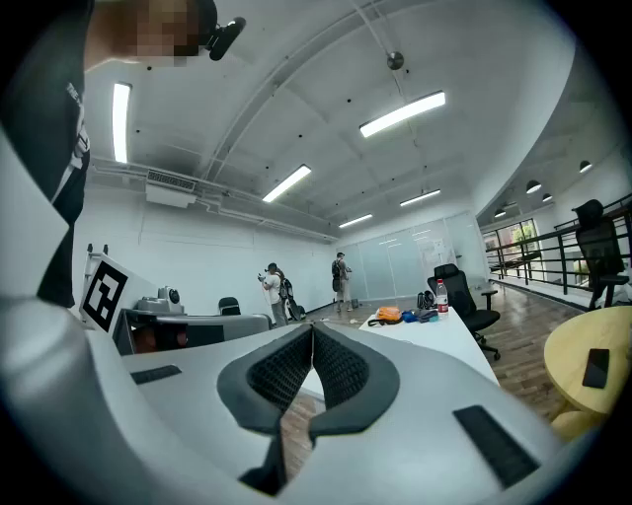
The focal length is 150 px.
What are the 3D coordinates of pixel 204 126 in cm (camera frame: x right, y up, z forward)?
(-179.5, 203.5, 172.4)

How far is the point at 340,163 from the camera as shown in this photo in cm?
343.3

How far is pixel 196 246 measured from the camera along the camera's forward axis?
2914 mm

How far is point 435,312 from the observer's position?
27.63 inches

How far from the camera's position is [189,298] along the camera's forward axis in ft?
8.46

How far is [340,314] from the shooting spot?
4.50 m

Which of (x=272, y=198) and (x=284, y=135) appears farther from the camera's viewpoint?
(x=272, y=198)

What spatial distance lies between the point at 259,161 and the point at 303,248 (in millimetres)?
3393

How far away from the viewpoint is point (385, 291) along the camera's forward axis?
5.32 meters

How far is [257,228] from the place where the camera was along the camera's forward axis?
13.992 feet

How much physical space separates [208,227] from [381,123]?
13.130 ft

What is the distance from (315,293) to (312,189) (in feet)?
12.26

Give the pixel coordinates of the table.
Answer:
(444, 341)

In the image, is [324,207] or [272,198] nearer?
[272,198]

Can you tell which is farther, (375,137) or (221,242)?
(221,242)

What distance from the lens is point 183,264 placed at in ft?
8.64

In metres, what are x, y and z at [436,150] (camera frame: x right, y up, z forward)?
(3.331, 2.657, 2.880)

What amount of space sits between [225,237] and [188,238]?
0.92 metres
